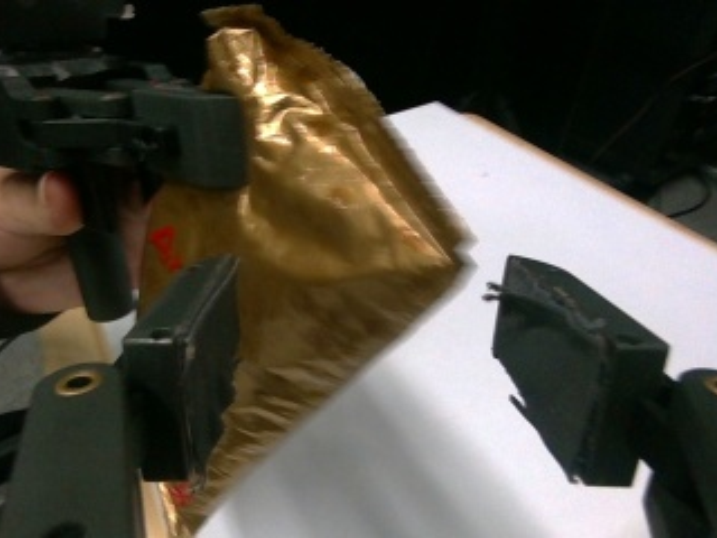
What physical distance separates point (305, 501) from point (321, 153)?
23.7cm

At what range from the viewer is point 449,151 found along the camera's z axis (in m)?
0.592

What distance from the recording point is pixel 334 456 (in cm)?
30.0

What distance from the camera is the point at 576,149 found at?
163.2 cm

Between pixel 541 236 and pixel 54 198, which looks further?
pixel 541 236

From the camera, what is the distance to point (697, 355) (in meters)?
0.368

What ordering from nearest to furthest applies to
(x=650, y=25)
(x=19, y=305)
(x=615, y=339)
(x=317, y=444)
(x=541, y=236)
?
1. (x=615, y=339)
2. (x=19, y=305)
3. (x=317, y=444)
4. (x=541, y=236)
5. (x=650, y=25)

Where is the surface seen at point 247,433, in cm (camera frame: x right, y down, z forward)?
(-3.4, 5.0, 14.6)

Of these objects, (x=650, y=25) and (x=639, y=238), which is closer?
(x=639, y=238)

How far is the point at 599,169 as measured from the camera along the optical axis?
63.82 inches

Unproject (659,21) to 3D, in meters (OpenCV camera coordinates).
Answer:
(0.786, -0.649, 1.337)

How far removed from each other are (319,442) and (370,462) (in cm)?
3.4

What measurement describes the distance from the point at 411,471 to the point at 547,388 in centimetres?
23.1

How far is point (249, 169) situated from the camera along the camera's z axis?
0.120 meters

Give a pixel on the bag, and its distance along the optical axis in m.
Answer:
[317,225], 0.106 m

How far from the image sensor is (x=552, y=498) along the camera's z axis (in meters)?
0.286

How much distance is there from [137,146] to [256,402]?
8.2 centimetres

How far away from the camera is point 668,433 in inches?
2.60
